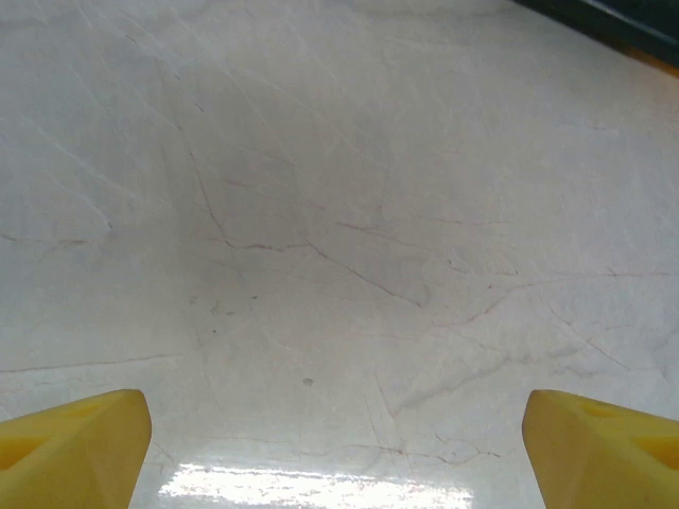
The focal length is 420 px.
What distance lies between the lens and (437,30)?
0.207 meters

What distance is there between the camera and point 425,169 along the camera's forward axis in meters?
0.201

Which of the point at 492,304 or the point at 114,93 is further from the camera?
the point at 492,304

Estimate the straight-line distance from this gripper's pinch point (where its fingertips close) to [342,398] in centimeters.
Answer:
9.7

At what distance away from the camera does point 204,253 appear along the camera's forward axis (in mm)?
176

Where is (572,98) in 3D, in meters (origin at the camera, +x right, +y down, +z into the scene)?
(0.129, -0.085, 0.223)

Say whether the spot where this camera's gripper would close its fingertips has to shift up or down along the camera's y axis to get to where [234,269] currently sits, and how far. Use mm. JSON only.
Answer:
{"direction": "up", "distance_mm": 29}

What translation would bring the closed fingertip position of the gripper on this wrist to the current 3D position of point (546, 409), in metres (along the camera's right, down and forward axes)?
(0.043, -0.004, -0.009)

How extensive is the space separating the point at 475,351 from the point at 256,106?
0.504ft

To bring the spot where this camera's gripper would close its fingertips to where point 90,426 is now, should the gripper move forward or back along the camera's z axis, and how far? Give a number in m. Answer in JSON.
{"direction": "back", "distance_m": 0.020}

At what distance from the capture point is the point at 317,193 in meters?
0.188

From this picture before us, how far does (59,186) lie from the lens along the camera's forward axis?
0.541ft

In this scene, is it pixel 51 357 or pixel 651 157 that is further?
pixel 651 157

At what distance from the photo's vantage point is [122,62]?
17.3 centimetres

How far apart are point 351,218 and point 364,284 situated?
0.031 metres

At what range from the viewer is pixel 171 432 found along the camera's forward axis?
0.168m

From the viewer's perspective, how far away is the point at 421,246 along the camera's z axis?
19.8 cm

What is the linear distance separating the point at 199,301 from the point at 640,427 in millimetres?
150

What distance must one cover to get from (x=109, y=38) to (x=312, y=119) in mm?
90

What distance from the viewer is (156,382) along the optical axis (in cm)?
16.8

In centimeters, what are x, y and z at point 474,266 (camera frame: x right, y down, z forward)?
(6.9, 0.5, 20.4)

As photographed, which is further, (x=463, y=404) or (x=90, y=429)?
(x=463, y=404)

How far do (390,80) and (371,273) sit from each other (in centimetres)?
9.4

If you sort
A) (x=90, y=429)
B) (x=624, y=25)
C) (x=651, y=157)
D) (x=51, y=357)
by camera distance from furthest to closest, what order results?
(x=651, y=157) > (x=624, y=25) > (x=51, y=357) > (x=90, y=429)

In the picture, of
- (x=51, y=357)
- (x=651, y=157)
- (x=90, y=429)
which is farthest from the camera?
(x=651, y=157)

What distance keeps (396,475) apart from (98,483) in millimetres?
146

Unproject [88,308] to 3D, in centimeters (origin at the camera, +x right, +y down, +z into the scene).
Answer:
(-9.7, 2.1, 16.4)
